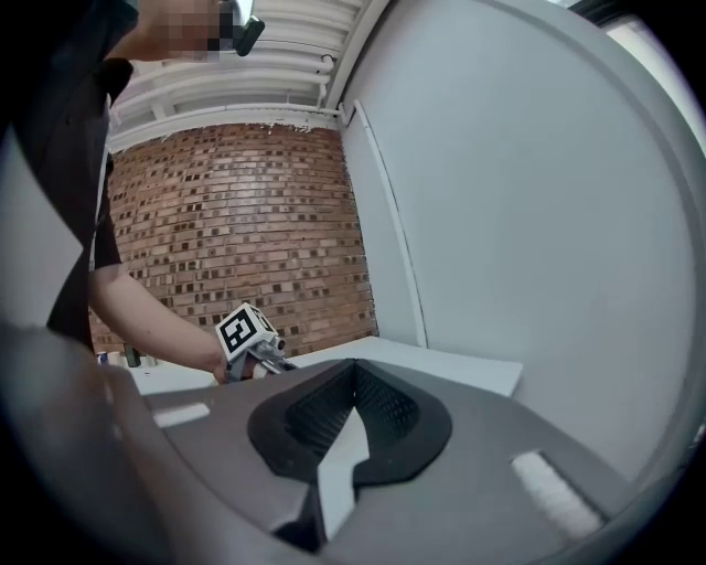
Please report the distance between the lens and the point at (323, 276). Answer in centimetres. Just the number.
96.4
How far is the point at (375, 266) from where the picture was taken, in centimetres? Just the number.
98.3
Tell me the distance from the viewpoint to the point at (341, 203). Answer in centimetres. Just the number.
108.2
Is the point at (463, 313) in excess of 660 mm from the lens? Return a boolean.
False
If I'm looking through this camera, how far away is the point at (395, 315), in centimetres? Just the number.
85.7
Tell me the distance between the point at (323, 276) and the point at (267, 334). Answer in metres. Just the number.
0.730
